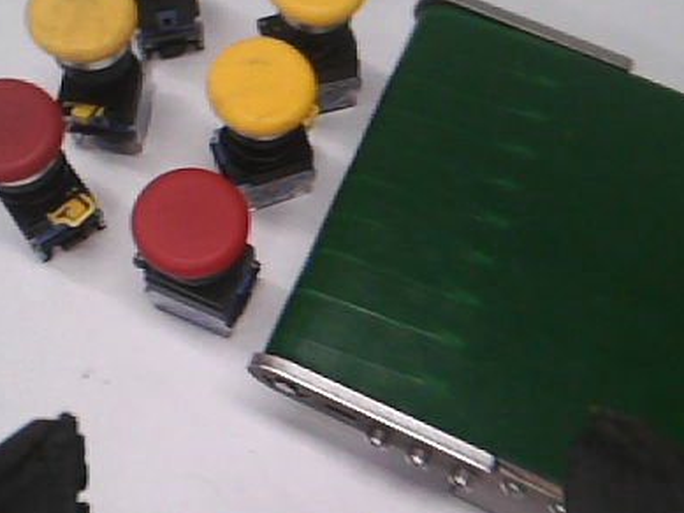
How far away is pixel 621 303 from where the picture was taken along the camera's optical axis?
0.943ft

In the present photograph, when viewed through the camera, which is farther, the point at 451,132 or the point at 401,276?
the point at 451,132

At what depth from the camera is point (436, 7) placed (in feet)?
1.06

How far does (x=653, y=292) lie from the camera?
11.41 inches

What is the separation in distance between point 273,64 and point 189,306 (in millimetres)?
94

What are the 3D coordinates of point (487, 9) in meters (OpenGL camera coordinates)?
(0.054, 0.091, -0.322)

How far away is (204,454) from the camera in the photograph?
32.7 centimetres

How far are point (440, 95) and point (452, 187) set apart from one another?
1.41 inches

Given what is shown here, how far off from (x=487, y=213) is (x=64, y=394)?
174 millimetres

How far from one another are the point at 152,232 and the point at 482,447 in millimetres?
124

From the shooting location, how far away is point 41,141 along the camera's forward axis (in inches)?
11.20

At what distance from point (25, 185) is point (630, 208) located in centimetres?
20.8

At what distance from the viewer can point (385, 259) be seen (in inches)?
11.26

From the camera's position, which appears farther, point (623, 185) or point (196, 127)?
point (196, 127)

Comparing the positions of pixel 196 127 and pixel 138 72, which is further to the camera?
pixel 196 127

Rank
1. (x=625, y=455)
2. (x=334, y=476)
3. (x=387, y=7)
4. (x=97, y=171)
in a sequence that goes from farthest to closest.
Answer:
(x=387, y=7) → (x=97, y=171) → (x=334, y=476) → (x=625, y=455)

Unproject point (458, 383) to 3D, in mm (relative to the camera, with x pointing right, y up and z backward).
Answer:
(37, -40, -273)

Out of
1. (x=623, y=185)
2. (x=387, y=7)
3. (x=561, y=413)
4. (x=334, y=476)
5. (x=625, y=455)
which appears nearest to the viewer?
(x=625, y=455)

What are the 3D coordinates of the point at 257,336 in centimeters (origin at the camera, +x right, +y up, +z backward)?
(-3.4, -3.2, -34.5)

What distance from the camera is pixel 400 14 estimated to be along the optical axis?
1.328 ft

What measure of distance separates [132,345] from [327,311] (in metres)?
0.10

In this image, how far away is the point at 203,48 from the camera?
389 mm

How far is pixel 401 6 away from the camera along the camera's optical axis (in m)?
0.41
